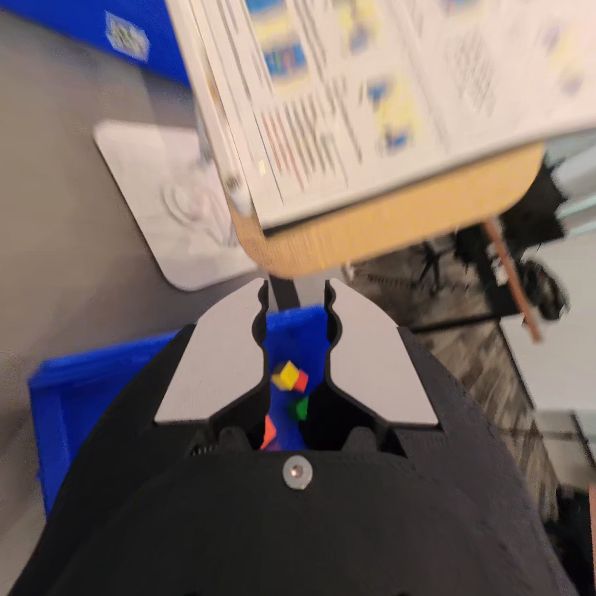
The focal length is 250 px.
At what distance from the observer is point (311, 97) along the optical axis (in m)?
0.198

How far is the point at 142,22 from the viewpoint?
31.0 centimetres

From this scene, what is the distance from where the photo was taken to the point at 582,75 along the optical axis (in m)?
0.192

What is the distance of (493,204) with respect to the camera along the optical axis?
182mm

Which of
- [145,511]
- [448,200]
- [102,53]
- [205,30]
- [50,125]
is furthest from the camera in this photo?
[102,53]

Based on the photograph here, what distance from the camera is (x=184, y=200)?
33.6 cm

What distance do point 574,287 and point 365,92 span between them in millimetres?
4418

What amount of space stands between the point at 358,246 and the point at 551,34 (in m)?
0.224

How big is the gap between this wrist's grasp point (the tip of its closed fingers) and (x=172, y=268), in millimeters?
227

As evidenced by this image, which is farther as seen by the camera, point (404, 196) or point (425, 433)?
point (404, 196)

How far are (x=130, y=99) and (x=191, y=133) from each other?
8.0 centimetres

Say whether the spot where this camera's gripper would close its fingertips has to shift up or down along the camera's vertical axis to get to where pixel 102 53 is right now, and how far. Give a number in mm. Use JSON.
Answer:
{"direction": "up", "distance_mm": 317}

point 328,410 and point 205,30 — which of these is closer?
point 328,410

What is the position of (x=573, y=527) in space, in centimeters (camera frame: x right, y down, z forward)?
(157.1, 131.3, 142.8)

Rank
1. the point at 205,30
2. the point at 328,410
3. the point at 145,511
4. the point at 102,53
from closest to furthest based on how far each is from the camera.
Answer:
the point at 145,511 → the point at 328,410 → the point at 205,30 → the point at 102,53

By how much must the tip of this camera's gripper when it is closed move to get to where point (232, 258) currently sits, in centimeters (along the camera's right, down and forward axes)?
(-9.5, -4.9, 22.1)

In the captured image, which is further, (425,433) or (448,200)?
(448,200)

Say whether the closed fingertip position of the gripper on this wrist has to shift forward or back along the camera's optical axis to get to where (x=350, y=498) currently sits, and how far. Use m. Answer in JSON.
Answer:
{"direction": "back", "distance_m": 0.098}

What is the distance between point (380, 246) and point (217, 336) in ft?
0.475

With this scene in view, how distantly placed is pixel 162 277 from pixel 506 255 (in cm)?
141.1

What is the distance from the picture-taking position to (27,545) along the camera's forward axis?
7.37 inches

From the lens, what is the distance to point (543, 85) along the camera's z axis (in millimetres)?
187

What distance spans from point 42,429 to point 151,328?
120 mm

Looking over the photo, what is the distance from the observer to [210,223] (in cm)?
35.3

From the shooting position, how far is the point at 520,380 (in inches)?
143.92

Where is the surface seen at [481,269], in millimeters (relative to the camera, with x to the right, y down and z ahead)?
(931, -142, 1268)

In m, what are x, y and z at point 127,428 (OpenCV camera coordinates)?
(-0.041, 0.031, 0.060)
